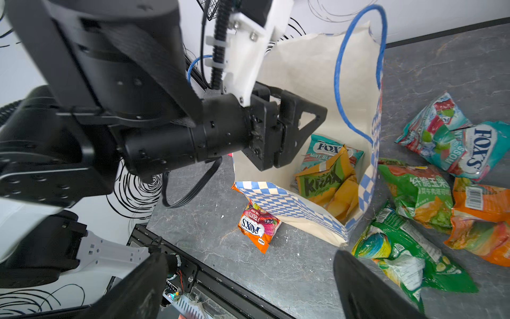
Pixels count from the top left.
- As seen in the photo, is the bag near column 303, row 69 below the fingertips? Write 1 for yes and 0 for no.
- 0
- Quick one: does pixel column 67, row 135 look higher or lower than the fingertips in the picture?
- higher
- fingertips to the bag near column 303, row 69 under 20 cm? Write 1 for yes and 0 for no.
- 0
